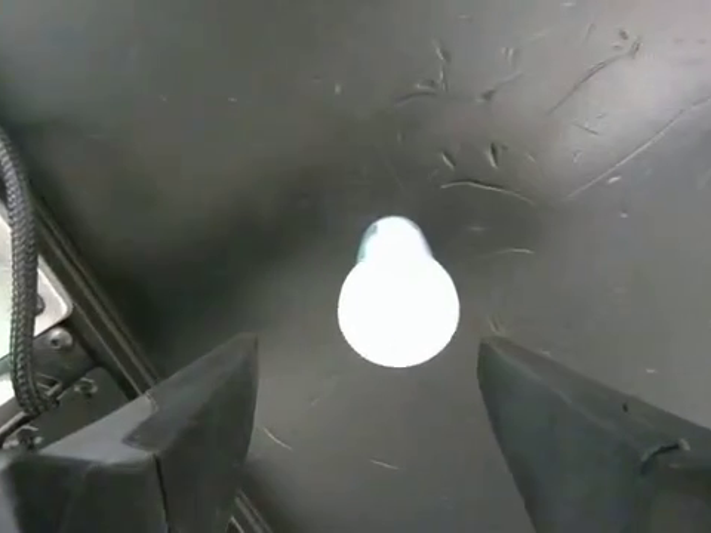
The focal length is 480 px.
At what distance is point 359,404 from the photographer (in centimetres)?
23.0

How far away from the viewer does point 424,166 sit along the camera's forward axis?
198 mm

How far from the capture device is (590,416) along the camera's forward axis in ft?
0.229

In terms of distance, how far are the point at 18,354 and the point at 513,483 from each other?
22.4 cm

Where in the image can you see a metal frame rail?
[101, 326]

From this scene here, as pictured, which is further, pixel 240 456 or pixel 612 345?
pixel 612 345

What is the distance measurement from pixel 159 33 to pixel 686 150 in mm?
212

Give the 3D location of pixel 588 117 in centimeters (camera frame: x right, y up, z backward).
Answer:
(9.0, 5.8, -19.1)

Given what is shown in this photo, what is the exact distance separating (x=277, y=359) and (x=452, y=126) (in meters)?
0.128

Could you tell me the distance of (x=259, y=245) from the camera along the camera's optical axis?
20.9 cm

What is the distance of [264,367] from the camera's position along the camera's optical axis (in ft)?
0.741

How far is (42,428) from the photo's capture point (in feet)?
0.424

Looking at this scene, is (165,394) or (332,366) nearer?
(165,394)

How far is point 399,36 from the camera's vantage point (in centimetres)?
18.4

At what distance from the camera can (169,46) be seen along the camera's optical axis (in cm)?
18.6

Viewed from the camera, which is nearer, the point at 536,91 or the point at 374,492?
the point at 536,91

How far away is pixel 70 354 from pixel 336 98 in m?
0.137

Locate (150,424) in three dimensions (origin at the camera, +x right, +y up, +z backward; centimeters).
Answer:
(-2.8, -2.1, -6.3)
